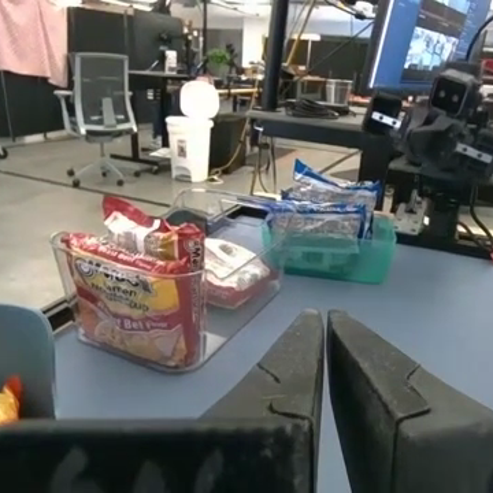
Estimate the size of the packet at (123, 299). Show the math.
True size ≈ 12.1 cm
Opposite edges: (75, 287), (201, 319)
Size in pixels = sqrt((201 - 75)^2 + (319 - 287)^2) = 130 px
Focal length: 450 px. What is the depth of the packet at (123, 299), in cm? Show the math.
Depth = focal length * true size / size in pixels = 450 * 12.1 / 130 = 41.9 cm
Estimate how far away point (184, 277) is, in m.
0.381
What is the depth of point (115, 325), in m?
0.408
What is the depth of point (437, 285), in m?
0.617
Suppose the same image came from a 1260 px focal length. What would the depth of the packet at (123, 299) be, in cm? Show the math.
Depth = focal length * true size / size in pixels = 1260 * 12.1 / 130 = 117.3 cm
